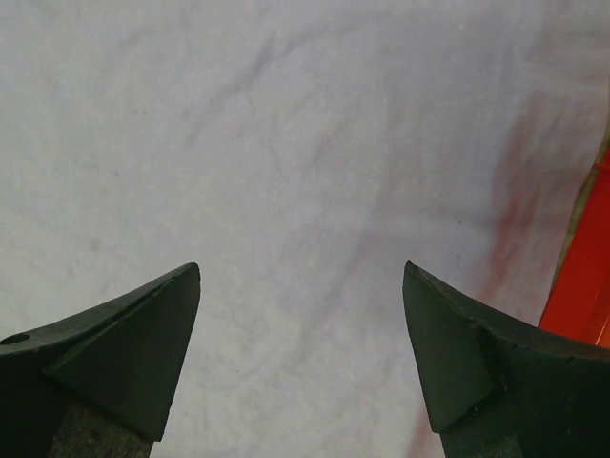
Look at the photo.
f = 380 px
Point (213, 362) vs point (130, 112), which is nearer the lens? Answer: Point (130, 112).
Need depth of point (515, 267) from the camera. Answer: Approximately 251 mm.
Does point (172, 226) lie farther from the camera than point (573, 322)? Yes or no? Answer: Yes.
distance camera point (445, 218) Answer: Approximately 247 mm.
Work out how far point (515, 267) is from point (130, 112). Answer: Approximately 280 mm.
